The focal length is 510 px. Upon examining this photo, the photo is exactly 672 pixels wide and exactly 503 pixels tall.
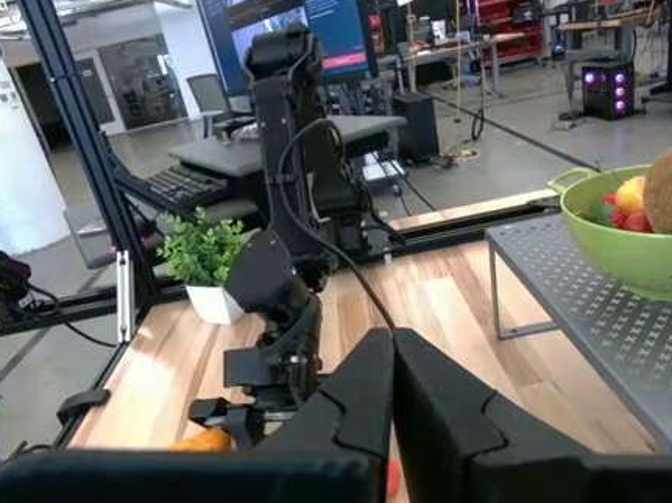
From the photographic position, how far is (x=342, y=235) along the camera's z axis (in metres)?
0.845

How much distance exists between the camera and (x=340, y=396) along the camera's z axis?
0.238 feet

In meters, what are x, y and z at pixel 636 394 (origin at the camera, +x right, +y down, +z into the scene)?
(0.175, 0.083, 0.288)

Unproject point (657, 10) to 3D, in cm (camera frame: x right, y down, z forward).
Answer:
(268.3, -201.8, 419.9)

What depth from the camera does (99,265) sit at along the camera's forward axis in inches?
36.79

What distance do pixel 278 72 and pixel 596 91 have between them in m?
4.536

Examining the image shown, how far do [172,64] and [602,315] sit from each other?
4683mm

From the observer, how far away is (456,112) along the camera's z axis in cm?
493.9

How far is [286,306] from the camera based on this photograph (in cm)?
45.6

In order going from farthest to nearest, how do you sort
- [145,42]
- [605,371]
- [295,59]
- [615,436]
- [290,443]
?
1. [145,42]
2. [295,59]
3. [615,436]
4. [605,371]
5. [290,443]

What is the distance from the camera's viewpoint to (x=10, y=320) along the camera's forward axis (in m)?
0.875

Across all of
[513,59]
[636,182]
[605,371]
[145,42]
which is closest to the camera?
[605,371]

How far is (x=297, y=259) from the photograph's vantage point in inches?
20.65

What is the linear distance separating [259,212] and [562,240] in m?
0.748

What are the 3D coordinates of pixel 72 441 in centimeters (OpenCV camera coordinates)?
(-29.7, 21.5, 56.9)

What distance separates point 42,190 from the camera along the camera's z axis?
153.46 inches

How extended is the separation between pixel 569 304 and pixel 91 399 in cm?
56.1

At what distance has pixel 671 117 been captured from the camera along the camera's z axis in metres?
3.979

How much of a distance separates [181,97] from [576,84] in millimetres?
3741

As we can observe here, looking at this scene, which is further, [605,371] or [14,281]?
[14,281]

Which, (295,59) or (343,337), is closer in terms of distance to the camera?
(295,59)

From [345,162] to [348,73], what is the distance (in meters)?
0.519

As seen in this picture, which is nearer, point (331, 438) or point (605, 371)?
point (331, 438)
